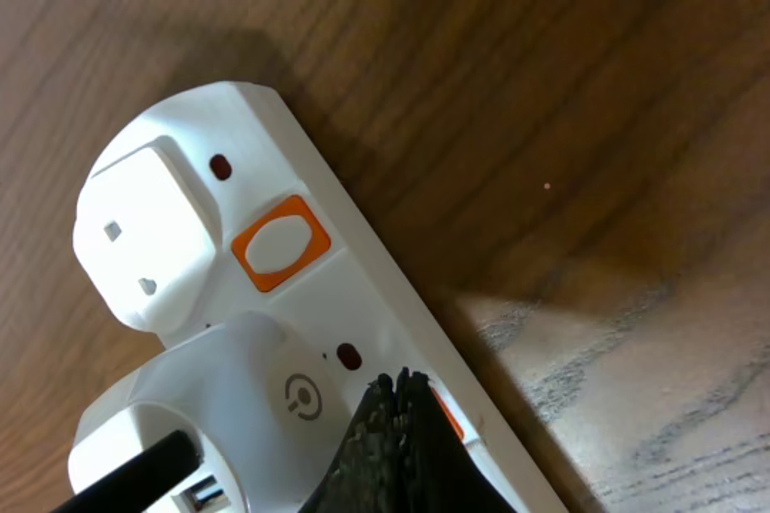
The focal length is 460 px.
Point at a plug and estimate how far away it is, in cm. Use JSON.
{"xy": [146, 248], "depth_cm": 12.4}
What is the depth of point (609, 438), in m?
0.114
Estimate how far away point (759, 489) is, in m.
0.104
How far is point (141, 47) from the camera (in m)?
0.148
